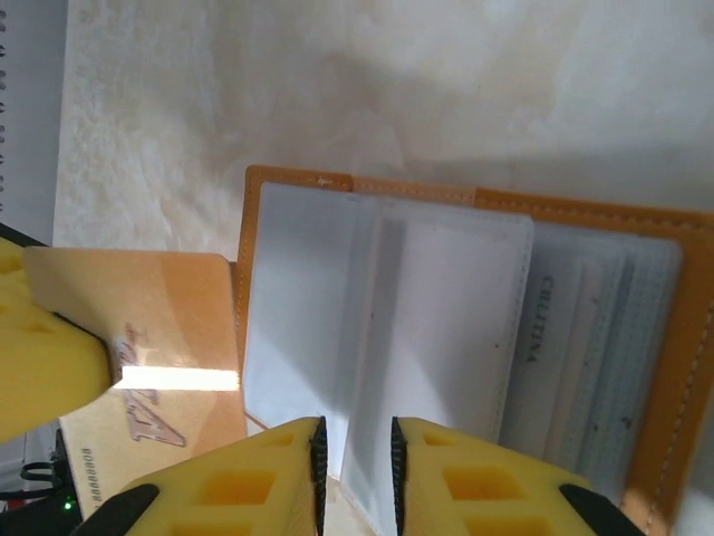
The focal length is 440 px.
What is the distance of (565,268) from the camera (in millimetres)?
84

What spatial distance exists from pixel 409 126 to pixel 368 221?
0.109ft

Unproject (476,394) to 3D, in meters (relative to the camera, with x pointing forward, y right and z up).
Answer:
(0.094, 0.026, -0.026)

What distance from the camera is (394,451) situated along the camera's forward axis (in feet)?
0.285

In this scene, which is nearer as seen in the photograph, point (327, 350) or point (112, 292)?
point (112, 292)

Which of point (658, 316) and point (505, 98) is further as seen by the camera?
point (505, 98)

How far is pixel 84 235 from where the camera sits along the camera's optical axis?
1.309 ft

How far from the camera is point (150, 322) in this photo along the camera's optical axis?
3.93 inches

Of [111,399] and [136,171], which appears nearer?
[111,399]

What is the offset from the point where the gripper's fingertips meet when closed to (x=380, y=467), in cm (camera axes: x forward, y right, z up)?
(3.0, 0.6, -1.9)

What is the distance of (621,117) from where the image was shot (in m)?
0.093

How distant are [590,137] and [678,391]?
5.5 cm

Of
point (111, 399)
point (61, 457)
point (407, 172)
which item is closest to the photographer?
point (111, 399)

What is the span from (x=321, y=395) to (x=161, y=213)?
183 millimetres

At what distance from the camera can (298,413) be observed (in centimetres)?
15.6

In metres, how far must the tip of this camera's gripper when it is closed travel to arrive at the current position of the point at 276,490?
0.033

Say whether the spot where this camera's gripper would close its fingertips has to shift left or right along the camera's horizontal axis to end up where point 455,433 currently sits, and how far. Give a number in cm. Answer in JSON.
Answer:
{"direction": "right", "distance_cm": 1.7}

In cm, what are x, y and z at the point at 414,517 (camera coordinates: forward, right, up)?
(7.0, 0.9, -3.9)

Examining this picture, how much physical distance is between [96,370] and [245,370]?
80mm

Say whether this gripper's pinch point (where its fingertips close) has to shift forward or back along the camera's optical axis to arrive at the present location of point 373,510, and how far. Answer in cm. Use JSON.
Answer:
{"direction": "forward", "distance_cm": 3.3}

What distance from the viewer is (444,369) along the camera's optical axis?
0.338ft

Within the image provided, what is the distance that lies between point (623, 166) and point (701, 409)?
50mm

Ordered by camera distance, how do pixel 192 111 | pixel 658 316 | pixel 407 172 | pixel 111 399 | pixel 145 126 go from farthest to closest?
pixel 145 126, pixel 192 111, pixel 407 172, pixel 111 399, pixel 658 316

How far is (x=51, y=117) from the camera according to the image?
52.0cm

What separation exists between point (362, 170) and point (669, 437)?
10.9cm

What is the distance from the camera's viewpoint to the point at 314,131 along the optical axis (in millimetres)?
165

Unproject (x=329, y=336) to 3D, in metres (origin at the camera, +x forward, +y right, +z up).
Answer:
(0.140, -0.009, -0.020)
